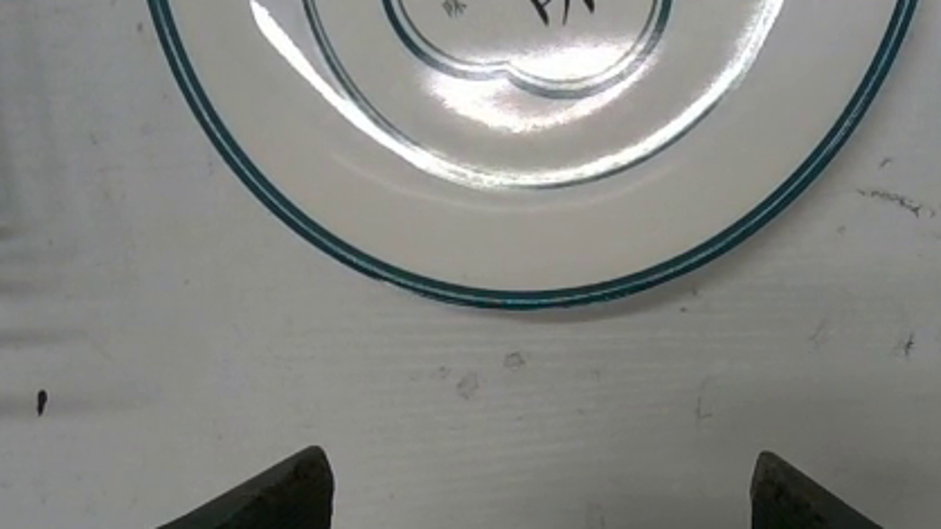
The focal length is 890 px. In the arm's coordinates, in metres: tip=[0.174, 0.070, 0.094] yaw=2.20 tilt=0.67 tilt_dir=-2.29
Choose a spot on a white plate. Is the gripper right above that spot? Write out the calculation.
White plate: pixel (525, 64)
Where the gripper would land: (607, 365)
Error right in the image ≈ -0.020 m
Error up in the image ≈ 0.075 m
Image right, in the arm's axes = (cos(yaw), sin(yaw)) = (cos(2.20), sin(2.20)) = (-0.589, 0.808)
Image up, in the arm's axes = (-sin(yaw), cos(yaw)) = (-0.808, -0.589)
Move = error right × image right + error up × image up = -0.020 × (-0.589, 0.808) + 0.075 × (-0.808, -0.589) = (-0.049, -0.060) m
Target = tip + move = (0.174, 0.070) + (-0.049, -0.060) = (0.125, 0.010) m
Length of the move = √((-0.049)² + (-0.060)²) = 0.077 m
Lined up (within 0.02 m)? 0.077 ≥ 0.02, so no
